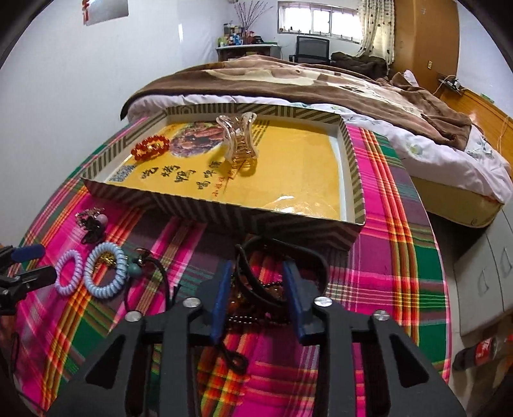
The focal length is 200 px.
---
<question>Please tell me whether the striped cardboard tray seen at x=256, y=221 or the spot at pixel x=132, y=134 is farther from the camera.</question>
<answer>I'd go with the spot at pixel x=132, y=134.</answer>
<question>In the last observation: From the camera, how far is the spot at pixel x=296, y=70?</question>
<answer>I'd say 0.886 metres.</answer>
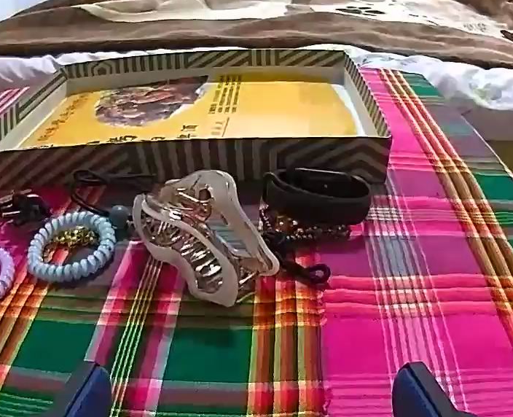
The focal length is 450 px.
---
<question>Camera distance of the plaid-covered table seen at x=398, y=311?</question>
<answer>It's about 0.209 metres away.</answer>
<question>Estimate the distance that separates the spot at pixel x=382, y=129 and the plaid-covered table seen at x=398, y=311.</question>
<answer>Somewhere around 0.153 metres.</answer>
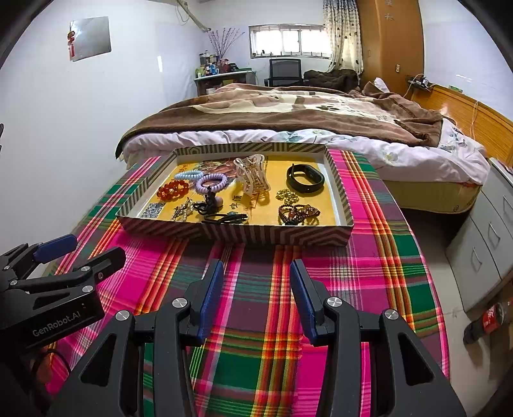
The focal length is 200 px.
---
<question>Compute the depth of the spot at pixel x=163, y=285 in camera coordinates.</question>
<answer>It's about 0.199 metres away.</answer>
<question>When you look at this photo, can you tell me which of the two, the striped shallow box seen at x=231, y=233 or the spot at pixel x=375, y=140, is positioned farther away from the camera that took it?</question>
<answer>The spot at pixel x=375, y=140 is further away.</answer>
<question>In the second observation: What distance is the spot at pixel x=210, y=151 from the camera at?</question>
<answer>Somewhere near 0.294 metres.</answer>
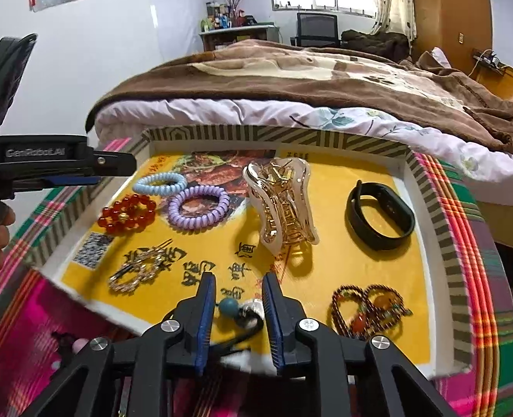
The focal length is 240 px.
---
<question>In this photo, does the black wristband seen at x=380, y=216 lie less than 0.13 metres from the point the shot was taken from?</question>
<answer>no</answer>
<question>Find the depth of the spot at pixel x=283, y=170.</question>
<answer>Close to 0.171 metres.</answer>
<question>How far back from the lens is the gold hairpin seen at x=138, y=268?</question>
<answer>Estimated at 0.163 metres.</answer>
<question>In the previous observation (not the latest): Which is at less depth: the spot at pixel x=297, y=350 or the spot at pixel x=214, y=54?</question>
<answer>Looks like the spot at pixel x=297, y=350.</answer>
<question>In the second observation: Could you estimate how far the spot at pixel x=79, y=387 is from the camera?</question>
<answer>Depth: 0.089 metres.</answer>
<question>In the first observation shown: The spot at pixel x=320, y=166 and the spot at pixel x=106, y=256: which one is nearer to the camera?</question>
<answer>That's the spot at pixel x=106, y=256.</answer>
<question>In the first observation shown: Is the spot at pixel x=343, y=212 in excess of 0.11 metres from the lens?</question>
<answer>yes</answer>
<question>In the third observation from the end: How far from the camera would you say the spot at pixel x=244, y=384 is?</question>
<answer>Depth: 0.178 metres.</answer>
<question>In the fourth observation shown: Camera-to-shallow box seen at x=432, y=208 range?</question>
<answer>I'd say 0.163 metres.</answer>
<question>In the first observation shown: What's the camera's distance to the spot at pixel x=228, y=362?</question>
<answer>Estimated at 0.097 metres.</answer>
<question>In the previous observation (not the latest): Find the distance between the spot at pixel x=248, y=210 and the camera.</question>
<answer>Estimated at 0.277 metres.</answer>
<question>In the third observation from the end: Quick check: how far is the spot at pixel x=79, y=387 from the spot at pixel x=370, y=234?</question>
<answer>It's about 0.206 metres.</answer>
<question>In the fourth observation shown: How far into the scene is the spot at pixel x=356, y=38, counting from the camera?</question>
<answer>About 1.685 metres.</answer>
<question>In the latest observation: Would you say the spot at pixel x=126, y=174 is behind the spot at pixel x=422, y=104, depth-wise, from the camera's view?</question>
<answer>no</answer>
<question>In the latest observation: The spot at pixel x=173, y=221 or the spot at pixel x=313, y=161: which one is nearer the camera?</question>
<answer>It looks like the spot at pixel x=173, y=221 is nearer.</answer>
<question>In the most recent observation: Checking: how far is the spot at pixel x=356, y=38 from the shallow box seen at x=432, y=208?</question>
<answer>Somewhere around 2.363 metres.</answer>
